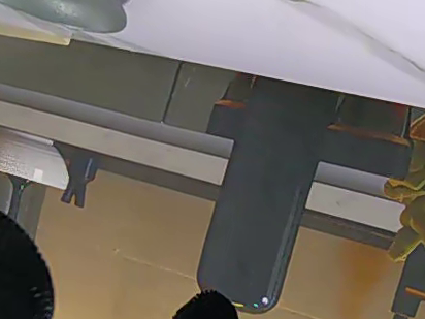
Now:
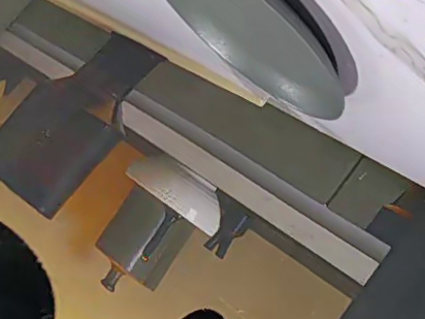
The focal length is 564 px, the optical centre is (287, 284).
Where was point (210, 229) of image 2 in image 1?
[62, 183]
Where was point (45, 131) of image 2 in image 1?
out of view
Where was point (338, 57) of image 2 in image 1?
out of view
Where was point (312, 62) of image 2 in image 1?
out of view
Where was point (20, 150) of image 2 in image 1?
out of view
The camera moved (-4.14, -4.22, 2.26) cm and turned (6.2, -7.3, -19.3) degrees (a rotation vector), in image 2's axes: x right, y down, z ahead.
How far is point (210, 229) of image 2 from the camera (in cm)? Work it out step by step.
Same point in image 1: (62, 183)
Lens distortion: small
Without the rotation = (62, 183) rotated by (-6.2, 7.3, 19.3) degrees = (177, 194)
Disparity in y = 194 - 229 = -35 px
Pixels from centre = 194 - 284 = -90 px
Depth = (focal length · move down - pixels from centre · move ahead) / disparity = (564 · (-4.22) - (-90) · 2.26) / (-35) = (-2380.08 - (-203.4)) / (-35) = -2176.68 / (-35) = 62.2 cm
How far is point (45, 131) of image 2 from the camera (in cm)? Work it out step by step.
Same point in image 1: out of view, so can't triangulate
Estimated depth ≈ 76.5 cm
